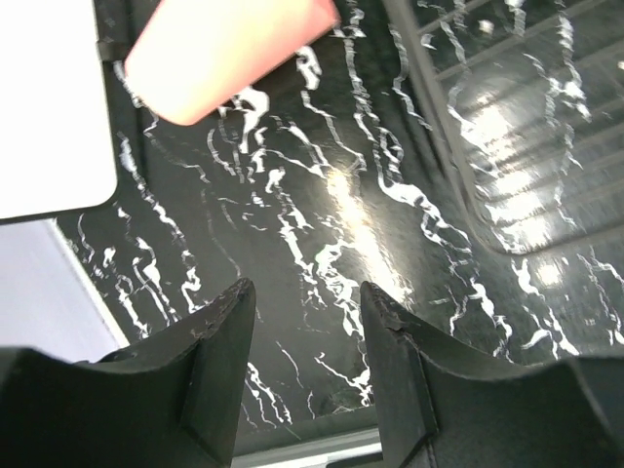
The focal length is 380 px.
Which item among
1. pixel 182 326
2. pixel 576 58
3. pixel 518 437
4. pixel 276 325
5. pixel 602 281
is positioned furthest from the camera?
pixel 276 325

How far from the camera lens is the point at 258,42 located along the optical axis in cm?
22.4

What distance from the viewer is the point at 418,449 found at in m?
0.073

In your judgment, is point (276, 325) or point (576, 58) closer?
point (576, 58)

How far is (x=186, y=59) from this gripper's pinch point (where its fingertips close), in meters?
0.171

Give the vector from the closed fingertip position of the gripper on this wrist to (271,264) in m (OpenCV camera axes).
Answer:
(-0.035, 0.004, 0.185)

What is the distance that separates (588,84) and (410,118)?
0.374 feet

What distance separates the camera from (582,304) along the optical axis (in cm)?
28.8

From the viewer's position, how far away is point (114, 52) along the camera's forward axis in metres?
0.282

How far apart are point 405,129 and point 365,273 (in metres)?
0.119

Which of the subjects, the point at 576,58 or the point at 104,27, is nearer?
the point at 576,58

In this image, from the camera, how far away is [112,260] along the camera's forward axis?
1.218 ft

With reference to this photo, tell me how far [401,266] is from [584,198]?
13.8 cm

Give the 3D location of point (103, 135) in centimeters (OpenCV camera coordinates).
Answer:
(-16.9, -8.3, 30.4)

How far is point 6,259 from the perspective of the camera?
0.372m

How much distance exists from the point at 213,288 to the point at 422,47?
264 millimetres

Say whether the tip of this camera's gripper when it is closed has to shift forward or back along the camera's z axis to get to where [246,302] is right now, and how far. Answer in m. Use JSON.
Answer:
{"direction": "back", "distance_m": 0.024}

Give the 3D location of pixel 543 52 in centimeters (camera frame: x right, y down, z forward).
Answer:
(15.1, -12.2, 24.7)

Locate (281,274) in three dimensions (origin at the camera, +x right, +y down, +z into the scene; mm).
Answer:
(-28, 32, 336)

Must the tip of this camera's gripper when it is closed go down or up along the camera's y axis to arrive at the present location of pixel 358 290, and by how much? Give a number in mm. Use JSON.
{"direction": "down", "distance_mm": 25}

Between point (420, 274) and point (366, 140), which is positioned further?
point (420, 274)

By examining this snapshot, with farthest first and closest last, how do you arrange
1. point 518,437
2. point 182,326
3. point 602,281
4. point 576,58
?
point 602,281 → point 576,58 → point 182,326 → point 518,437

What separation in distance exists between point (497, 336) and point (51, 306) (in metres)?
0.441

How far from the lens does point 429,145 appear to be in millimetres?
279

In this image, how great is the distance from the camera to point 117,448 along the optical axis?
1.96 inches

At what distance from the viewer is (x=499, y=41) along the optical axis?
250 millimetres

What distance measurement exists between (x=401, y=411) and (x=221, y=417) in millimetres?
43
